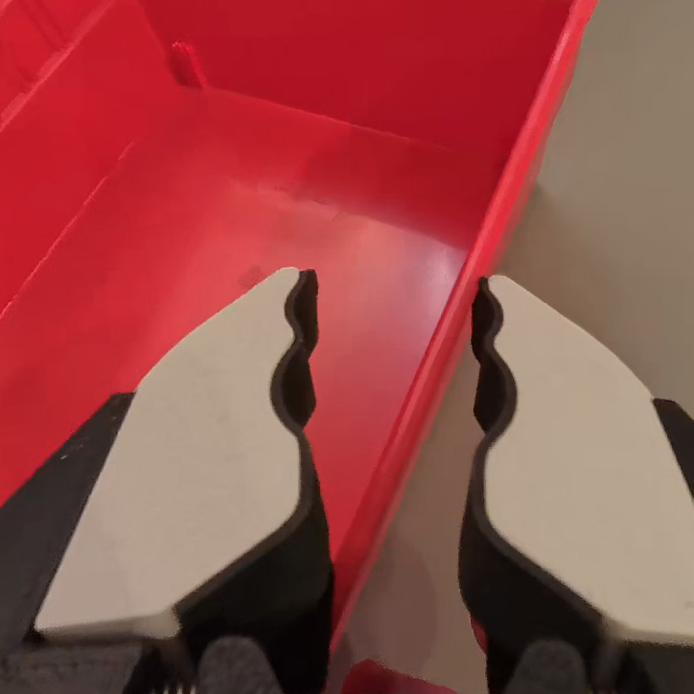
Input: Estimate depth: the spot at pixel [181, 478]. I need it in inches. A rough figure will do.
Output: 3 inches
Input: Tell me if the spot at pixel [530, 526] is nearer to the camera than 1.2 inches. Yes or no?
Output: No
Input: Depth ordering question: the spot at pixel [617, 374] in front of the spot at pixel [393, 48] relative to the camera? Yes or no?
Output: Yes
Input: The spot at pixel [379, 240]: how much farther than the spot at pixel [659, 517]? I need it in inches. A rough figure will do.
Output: 7 inches
